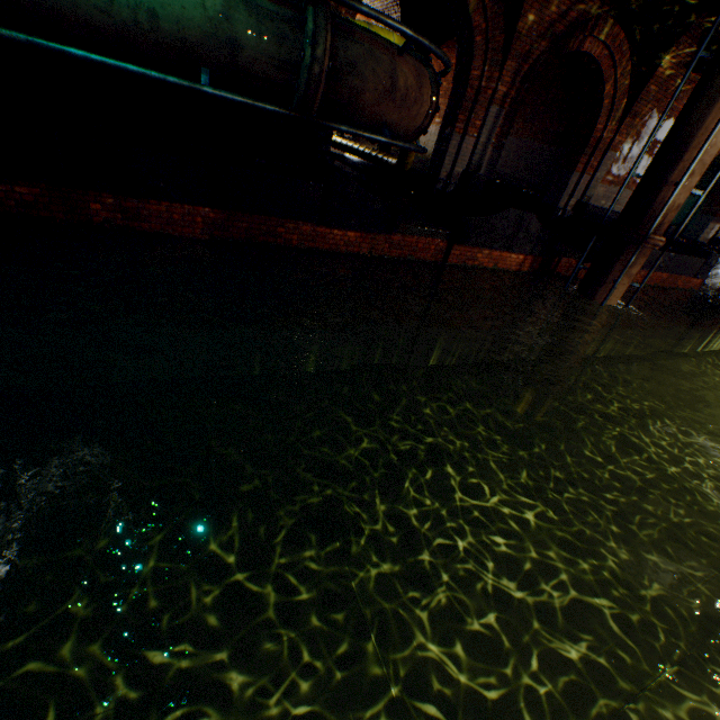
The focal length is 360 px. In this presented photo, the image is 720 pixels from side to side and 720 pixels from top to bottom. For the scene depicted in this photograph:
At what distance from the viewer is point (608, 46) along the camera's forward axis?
941cm

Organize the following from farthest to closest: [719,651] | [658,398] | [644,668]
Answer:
[658,398]
[719,651]
[644,668]

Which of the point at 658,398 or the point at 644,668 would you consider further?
the point at 658,398

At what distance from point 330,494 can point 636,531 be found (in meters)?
7.42

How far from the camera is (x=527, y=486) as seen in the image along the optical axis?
28.6ft

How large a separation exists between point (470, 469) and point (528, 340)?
561cm

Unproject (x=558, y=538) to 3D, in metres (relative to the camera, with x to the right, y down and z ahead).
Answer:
(4.22, 3.79, 7.64)

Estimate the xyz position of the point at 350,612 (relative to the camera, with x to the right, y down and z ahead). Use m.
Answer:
(-0.15, 3.89, 5.55)

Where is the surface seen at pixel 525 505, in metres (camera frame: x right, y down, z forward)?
(3.79, 3.33, 8.22)

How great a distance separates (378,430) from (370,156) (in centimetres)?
933

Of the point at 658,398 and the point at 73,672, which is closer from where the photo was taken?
the point at 73,672

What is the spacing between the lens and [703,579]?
7.71 metres

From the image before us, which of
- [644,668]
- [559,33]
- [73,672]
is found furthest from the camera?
[559,33]

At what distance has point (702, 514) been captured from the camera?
9.36m

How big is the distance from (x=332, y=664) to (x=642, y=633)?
18.2 ft

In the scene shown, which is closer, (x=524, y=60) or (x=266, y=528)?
(x=266, y=528)

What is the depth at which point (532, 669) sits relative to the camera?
5582mm

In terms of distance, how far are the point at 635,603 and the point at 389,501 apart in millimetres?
4906

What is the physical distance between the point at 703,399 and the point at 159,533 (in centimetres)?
2033

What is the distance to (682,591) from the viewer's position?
736cm

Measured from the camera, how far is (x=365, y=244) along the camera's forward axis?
7551 millimetres

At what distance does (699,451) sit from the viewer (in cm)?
1228

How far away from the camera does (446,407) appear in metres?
10.1
